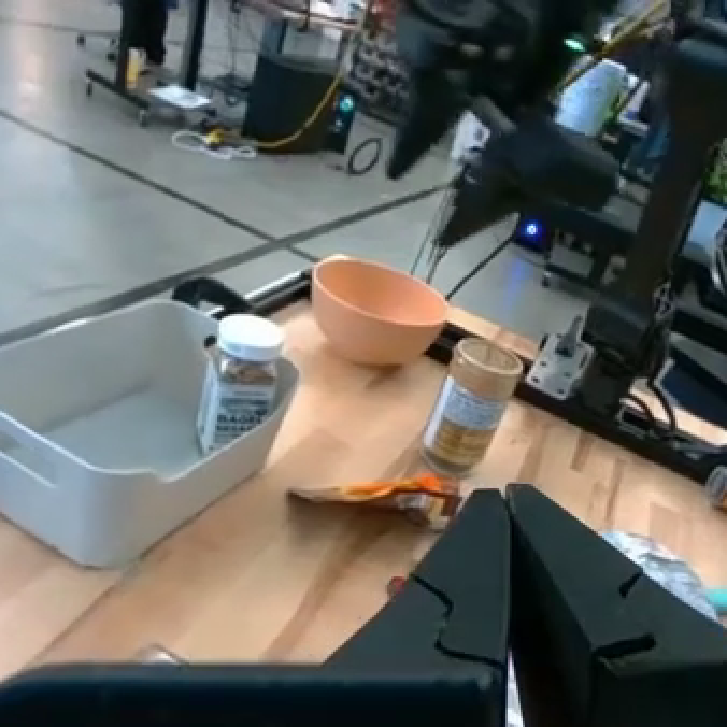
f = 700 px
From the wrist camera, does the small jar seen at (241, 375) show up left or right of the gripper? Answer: The small jar seen at (241, 375)? left.
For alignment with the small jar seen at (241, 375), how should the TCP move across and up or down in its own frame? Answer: The gripper should go 0.147 m to the left and 0.098 m down.
